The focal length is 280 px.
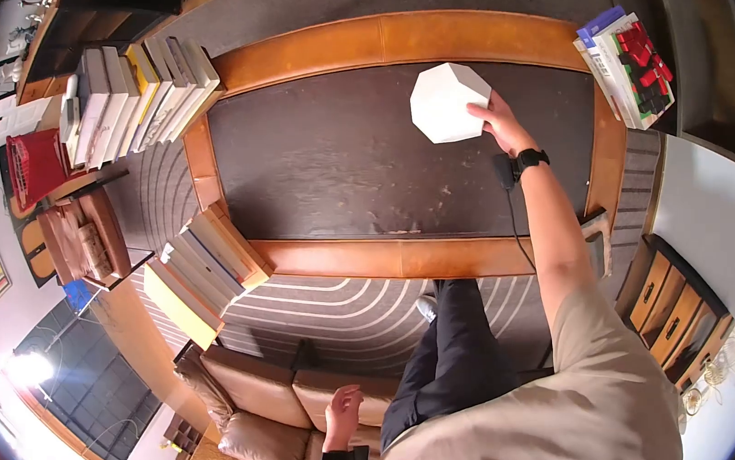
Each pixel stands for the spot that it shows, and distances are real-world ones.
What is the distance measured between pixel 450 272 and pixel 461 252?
0.269ft

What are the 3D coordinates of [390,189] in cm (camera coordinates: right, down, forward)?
(6.1, -10.5, 72.6)

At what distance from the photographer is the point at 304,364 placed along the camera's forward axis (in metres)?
1.728

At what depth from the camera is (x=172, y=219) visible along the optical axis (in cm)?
151.8

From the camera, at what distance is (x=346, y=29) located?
1.787 ft

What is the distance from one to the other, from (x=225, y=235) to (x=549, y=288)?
87.8cm

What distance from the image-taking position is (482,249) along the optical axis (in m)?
0.759

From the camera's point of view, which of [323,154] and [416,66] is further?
[323,154]

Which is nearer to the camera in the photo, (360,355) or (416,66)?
(416,66)

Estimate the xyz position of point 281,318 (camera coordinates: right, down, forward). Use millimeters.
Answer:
(-563, 583, 1716)

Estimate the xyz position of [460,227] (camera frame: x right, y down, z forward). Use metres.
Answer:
(0.251, -0.005, 0.735)

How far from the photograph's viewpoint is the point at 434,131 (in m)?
0.526

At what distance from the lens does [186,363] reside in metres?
1.351

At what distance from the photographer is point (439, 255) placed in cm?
78.1

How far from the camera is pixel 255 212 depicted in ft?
2.737

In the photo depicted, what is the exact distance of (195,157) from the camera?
77.8cm

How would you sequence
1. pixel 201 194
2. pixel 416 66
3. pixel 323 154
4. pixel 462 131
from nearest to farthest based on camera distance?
pixel 462 131 < pixel 416 66 < pixel 323 154 < pixel 201 194

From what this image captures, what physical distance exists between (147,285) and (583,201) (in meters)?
1.262

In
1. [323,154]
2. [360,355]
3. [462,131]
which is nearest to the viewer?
[462,131]

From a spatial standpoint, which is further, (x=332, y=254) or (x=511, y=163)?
(x=332, y=254)

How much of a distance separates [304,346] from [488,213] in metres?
1.504

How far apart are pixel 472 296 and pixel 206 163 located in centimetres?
92.4

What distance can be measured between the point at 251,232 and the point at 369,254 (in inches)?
15.42
